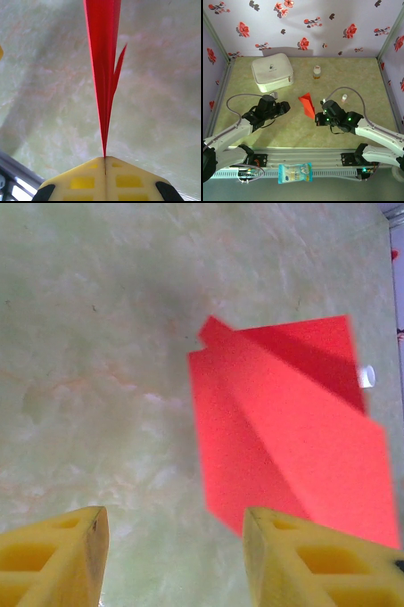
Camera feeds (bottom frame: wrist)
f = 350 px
| the plane @ column 287, row 438 observed depth | 0.180 m |
| the plane @ column 287, row 438 side-to-side offset | right by 0.057 m |
